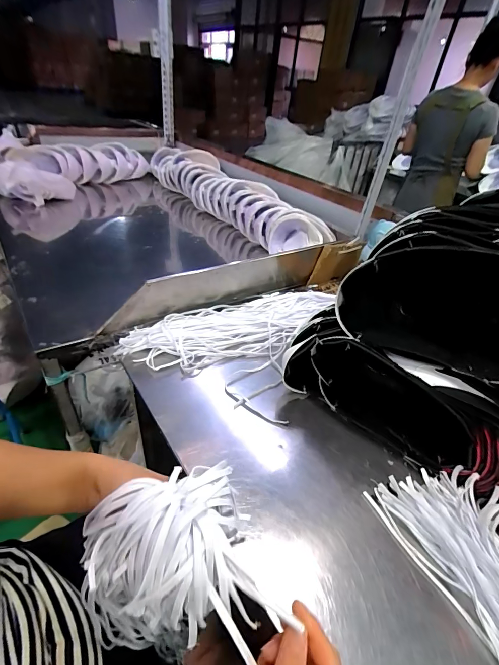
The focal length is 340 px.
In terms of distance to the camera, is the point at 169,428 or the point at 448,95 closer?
the point at 169,428

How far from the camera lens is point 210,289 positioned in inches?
28.87

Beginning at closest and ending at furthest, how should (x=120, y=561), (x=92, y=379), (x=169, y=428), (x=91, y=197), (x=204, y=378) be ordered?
(x=120, y=561)
(x=169, y=428)
(x=204, y=378)
(x=92, y=379)
(x=91, y=197)

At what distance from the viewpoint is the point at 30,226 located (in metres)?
1.199

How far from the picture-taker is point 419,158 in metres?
2.088

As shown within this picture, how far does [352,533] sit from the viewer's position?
0.388 m

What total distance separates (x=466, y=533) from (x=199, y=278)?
1.881 feet

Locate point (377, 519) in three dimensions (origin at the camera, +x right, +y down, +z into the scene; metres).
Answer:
(0.160, 0.235, 0.405)

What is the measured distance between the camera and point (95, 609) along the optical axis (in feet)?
1.011

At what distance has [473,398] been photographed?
407 mm

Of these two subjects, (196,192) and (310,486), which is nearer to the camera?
(310,486)

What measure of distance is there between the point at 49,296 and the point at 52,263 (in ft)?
0.638

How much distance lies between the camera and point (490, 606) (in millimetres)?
328

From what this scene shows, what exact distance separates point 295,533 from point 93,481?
0.241 m

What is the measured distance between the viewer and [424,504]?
1.321ft

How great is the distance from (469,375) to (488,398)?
0.108ft

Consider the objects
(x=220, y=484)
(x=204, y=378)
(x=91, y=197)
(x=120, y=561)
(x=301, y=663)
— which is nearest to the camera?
(x=301, y=663)

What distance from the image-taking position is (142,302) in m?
0.641

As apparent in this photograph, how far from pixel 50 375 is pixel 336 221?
0.926m

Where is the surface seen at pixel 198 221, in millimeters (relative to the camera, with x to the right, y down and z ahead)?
(-207, -429, 1372)

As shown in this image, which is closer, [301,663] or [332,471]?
[301,663]

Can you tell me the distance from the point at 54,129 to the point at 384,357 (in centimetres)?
176.4

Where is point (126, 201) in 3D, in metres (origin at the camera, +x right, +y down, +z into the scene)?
(-0.599, -0.622, 1.679)
